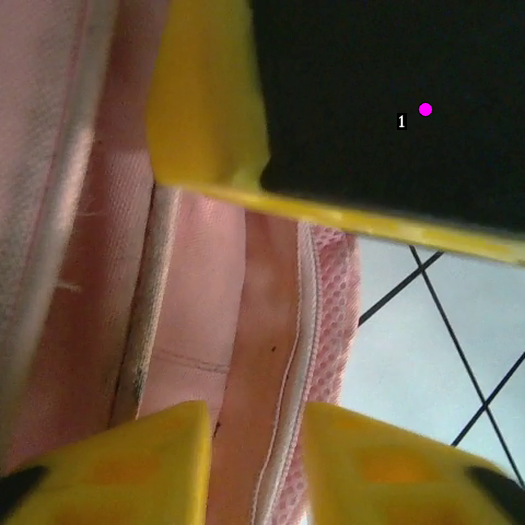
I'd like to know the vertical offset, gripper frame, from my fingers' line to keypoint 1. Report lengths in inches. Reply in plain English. Looks like 2.7 inches up.
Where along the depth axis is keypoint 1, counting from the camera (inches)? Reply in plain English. 1.4 inches from the camera.
